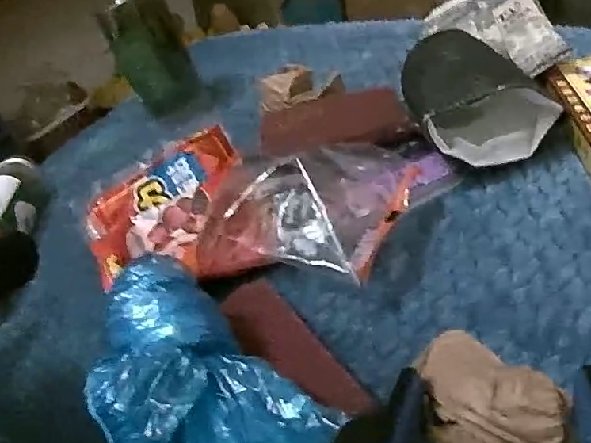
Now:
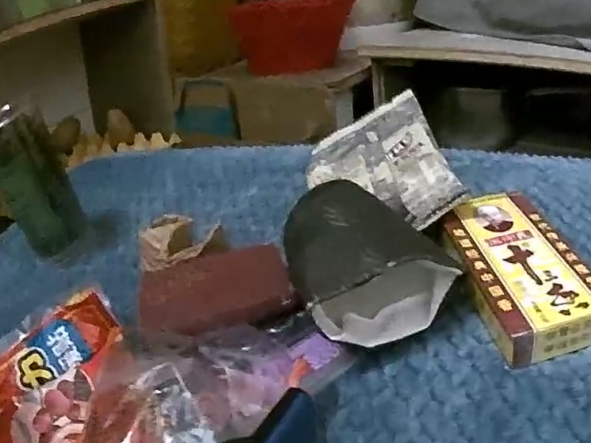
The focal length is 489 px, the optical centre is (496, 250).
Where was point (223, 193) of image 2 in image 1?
[337, 57]
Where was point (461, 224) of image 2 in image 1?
[563, 77]
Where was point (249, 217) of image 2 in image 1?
[363, 74]
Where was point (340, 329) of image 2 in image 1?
[450, 147]
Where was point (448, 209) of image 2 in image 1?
[552, 64]
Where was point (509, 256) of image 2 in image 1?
out of view
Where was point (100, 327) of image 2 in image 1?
[219, 158]
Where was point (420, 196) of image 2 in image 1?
[526, 52]
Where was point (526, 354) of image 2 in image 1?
out of view
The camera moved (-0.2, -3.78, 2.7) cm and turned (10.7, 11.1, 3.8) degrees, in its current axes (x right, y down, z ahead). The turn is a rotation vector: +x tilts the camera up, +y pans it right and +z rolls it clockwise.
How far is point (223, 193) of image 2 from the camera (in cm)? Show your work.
In image 1: (337, 57)
Lens distortion: too large to triangulate
Estimated depth ≈ 33.9 cm
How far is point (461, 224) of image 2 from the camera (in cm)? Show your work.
In image 1: (563, 77)
Lens distortion: too large to triangulate
Estimated depth ≈ 28.1 cm
